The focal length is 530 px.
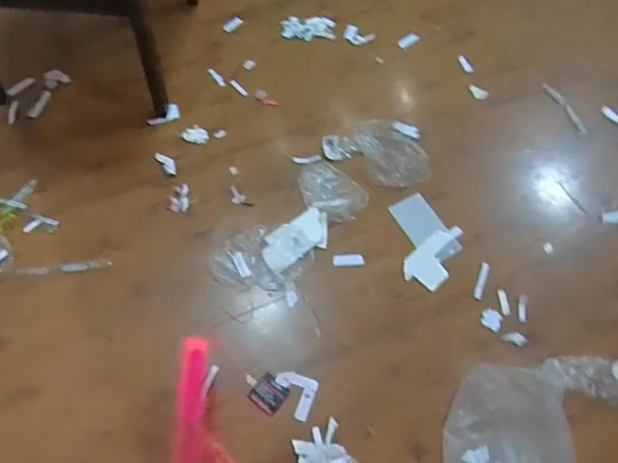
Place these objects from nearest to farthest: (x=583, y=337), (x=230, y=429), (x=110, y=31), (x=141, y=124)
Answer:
(x=230, y=429)
(x=583, y=337)
(x=141, y=124)
(x=110, y=31)

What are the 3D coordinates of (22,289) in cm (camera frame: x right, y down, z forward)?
(-69.3, 14.1, 128.8)

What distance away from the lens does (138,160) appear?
1.49 meters

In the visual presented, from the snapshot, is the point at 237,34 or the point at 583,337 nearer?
the point at 583,337

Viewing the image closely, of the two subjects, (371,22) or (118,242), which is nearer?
(118,242)

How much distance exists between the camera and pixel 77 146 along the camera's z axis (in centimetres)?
151.0

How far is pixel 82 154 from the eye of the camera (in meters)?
1.50

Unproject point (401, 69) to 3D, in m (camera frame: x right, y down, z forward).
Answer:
(0.304, -0.530, 1.739)

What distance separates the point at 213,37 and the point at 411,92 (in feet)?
2.20

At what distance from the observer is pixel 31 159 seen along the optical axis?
1.49m

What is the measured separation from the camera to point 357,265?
4.406 feet

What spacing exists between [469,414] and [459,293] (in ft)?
0.96

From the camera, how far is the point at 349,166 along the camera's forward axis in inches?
64.38

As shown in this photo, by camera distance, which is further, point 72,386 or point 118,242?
point 118,242

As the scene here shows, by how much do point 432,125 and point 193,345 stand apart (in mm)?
1080

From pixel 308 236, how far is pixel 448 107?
71.6 cm

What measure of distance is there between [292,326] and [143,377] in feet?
1.19

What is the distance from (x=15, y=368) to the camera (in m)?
1.22

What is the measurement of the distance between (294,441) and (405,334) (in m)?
0.36

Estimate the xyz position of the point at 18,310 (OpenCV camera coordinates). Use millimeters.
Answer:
(-694, 189, 1271)

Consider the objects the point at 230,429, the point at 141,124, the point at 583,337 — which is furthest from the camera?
the point at 141,124

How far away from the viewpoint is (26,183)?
4.701 feet

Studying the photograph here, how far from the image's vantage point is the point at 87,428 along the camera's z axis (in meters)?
1.17
